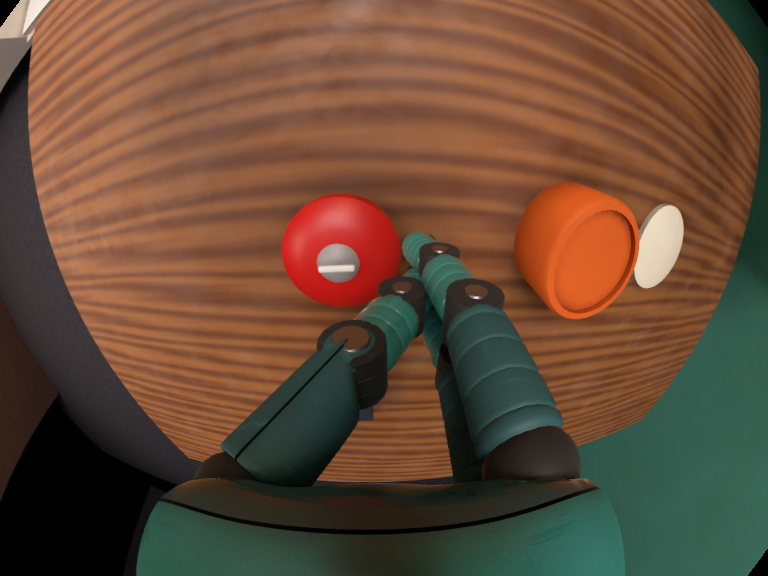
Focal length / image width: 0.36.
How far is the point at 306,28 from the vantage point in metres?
0.133

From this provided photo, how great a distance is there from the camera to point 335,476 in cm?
46.5

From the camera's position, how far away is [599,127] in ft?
0.545

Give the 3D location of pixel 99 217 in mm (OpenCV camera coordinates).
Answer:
(-317, -79, 188)

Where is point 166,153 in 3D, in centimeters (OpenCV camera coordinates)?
(-18.8, -11.6, 17.0)

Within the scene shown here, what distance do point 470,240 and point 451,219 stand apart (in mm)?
26

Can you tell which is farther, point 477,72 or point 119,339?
point 119,339

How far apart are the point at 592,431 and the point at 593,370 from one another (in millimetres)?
286

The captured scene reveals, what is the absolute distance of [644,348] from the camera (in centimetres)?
31.9

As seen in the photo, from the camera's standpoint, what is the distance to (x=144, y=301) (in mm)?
245

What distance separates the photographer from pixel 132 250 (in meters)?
0.212

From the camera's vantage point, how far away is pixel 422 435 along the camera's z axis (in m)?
0.378

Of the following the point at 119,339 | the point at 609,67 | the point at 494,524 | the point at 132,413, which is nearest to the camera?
the point at 494,524

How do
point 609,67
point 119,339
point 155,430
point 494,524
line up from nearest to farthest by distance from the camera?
point 494,524
point 609,67
point 119,339
point 155,430

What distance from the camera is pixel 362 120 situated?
17.4cm

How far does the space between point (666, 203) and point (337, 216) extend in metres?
0.365

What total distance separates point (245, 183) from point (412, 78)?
0.489 ft

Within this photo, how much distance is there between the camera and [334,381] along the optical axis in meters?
0.064

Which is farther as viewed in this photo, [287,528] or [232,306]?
[232,306]

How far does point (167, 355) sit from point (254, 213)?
254 mm

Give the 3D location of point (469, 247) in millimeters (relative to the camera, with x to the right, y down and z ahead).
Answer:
(72, -34, 227)

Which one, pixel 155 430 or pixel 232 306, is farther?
pixel 155 430

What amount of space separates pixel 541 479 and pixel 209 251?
0.889ft
